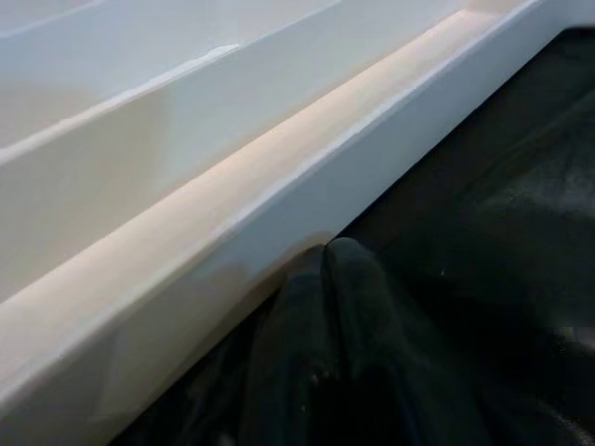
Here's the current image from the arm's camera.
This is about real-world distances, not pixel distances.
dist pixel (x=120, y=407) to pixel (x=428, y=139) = 4in
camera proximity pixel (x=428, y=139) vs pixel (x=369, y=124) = Pixel (x=369, y=124)
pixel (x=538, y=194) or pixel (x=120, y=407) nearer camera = Pixel (x=120, y=407)
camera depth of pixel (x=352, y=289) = 3in
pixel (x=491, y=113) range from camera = 5in
